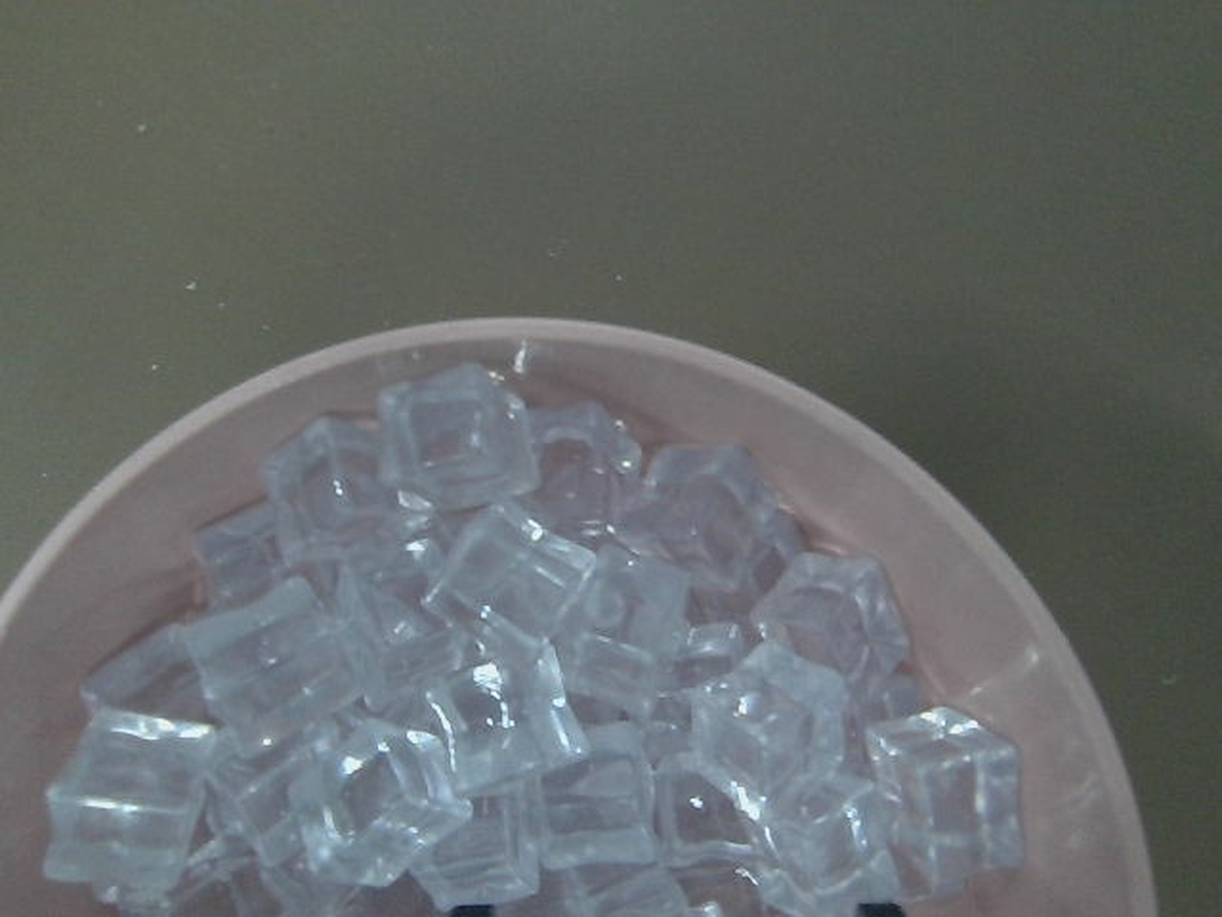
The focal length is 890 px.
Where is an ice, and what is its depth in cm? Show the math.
Pixel: (455, 430)
Edge pixels: (383, 453), (527, 423)
Size in pixels = √((527 - 383)² + (453 - 423)²) = 147 px
Real size ≈ 2.7 cm
Depth = focal length × real size / size in pixels = 890 × 2.7 / 147 = 16.3 cm
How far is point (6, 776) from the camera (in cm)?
16.0
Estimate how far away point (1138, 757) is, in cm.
23.0
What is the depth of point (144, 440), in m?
0.25
